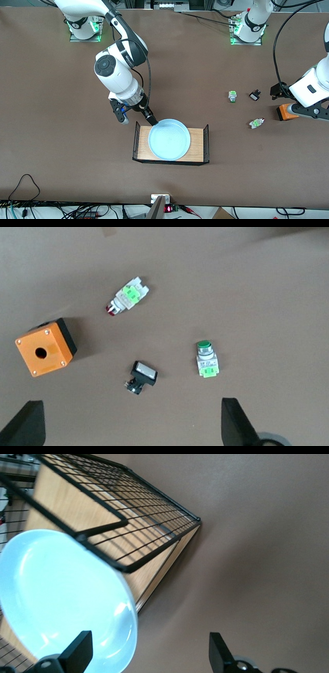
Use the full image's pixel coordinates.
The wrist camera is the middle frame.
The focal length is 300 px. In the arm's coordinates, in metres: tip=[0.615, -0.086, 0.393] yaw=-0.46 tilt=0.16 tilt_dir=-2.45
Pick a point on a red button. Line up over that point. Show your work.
Red button: at (124, 300)
Where the gripper would land: (162, 274)
Gap right in the image ≈ -0.069 m
Gap up in the image ≈ -0.041 m
Image right, in the arm's axes = (cos(yaw), sin(yaw)) = (cos(-0.46), sin(-0.46)) = (0.896, -0.444)
Image up, in the arm's axes = (-sin(yaw), cos(yaw)) = (0.444, 0.896)
Move = gap right × image right + gap up × image up = -0.069 × (0.896, -0.444) + (-0.041) × (0.444, 0.896) = (-0.080, -0.006) m
Target = tip + move = (0.615, -0.086) + (-0.080, -0.006) = (0.535, -0.092) m
Distance to move = √((-0.080)² + (-0.006)²) = 0.080 m
Lined up before moving (within 0.02 m)? 0.080 ≥ 0.02, so no
